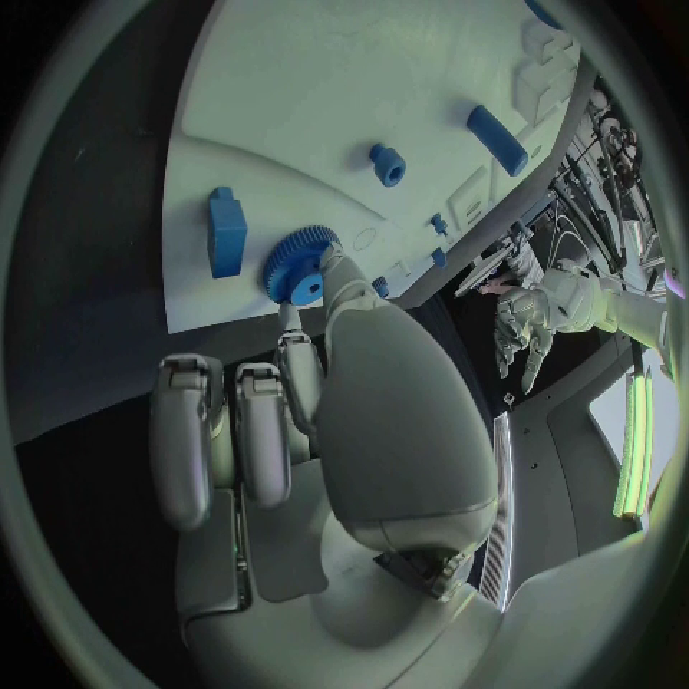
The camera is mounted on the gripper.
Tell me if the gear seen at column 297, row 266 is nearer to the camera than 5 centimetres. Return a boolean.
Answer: False
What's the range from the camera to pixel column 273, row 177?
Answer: About 7.2 centimetres.
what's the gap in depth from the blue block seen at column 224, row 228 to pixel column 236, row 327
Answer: About 11.0 centimetres.
